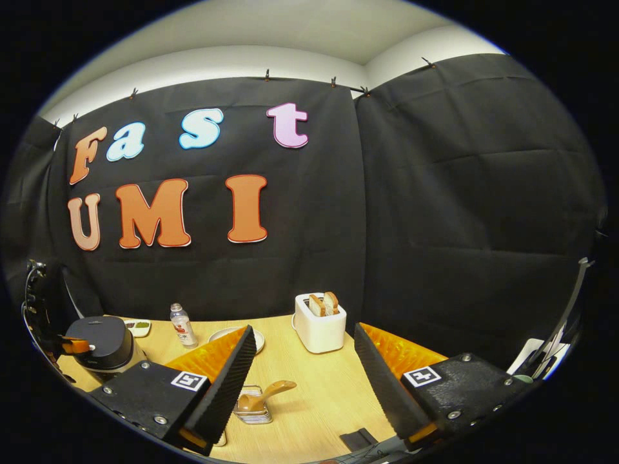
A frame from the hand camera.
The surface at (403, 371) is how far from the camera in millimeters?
74
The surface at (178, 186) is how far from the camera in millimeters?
708
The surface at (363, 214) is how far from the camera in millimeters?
995
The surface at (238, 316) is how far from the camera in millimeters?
832
